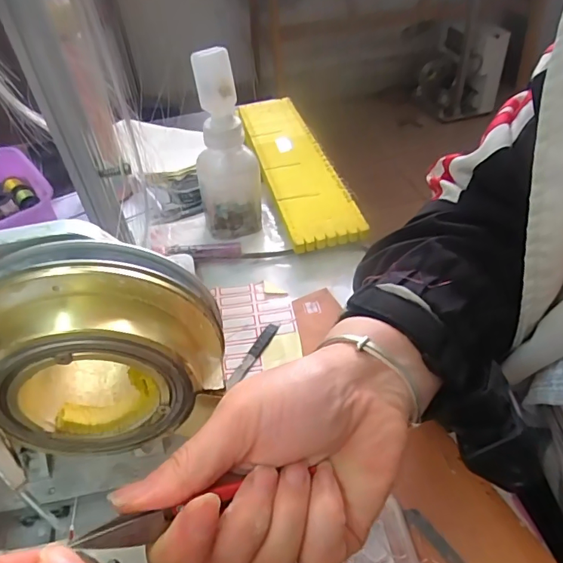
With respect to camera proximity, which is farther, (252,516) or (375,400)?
(375,400)

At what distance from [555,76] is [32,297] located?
0.247m

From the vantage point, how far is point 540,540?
289 millimetres

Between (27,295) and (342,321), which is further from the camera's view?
(342,321)

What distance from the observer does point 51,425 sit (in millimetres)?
222

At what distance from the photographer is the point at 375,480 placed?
0.676 ft

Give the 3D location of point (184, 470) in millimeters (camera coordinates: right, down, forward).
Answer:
(-38, 73, 181)

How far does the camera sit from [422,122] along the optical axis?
2.134 m

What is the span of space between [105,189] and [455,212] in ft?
0.863

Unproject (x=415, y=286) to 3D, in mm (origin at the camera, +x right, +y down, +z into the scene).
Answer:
(76, 3, 268)

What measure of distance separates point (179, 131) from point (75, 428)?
0.567 metres

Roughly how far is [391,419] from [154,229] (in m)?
0.405

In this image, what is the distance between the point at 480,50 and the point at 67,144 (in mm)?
2080

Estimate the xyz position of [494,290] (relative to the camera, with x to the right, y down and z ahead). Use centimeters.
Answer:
(12.5, 0.5, 28.0)

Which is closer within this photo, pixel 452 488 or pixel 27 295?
pixel 27 295

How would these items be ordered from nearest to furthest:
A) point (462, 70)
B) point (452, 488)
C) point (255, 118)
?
point (452, 488)
point (255, 118)
point (462, 70)

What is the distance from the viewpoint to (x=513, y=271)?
0.283 meters

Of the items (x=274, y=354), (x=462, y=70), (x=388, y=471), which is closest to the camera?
(x=388, y=471)

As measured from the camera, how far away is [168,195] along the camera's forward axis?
58.3 cm

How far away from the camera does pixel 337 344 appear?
0.234 meters

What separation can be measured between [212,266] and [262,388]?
0.305 m

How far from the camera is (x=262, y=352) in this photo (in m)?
0.401

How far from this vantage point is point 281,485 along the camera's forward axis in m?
0.188
